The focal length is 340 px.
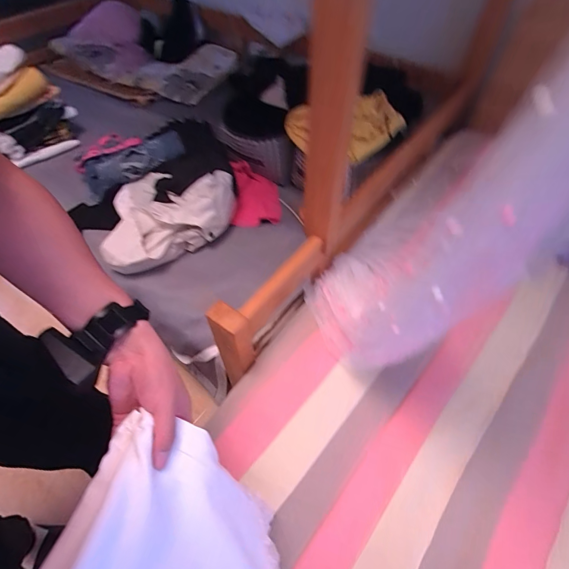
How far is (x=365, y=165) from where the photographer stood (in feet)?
3.066

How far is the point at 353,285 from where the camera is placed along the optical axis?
795 millimetres

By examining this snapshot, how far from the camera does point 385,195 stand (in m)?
1.048

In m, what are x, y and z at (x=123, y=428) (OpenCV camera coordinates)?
(-0.159, 0.143, 0.340)

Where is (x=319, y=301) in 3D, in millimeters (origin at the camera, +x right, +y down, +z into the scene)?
(81, 39, 797)

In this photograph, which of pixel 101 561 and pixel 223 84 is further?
pixel 223 84

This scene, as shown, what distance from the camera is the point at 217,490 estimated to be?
368mm

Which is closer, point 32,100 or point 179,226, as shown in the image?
point 179,226

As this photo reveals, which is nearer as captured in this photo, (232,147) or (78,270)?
(78,270)

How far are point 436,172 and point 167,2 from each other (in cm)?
156.5

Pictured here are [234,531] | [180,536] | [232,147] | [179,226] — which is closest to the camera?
[180,536]

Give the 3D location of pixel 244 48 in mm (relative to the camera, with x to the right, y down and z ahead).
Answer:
(-169, -1002, 1459)

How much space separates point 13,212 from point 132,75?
1.440 meters

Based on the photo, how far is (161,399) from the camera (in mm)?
350

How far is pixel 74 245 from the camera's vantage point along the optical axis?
0.365 m

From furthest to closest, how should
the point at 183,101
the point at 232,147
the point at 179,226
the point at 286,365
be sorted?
the point at 183,101
the point at 232,147
the point at 179,226
the point at 286,365

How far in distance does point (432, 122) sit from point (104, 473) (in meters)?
1.111

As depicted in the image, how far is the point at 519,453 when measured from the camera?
62.5 centimetres

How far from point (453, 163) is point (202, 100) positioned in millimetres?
993

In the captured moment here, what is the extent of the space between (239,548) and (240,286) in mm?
629

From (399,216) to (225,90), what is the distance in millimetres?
930

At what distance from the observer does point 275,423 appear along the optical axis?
0.680 meters

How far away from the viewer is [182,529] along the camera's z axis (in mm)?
333
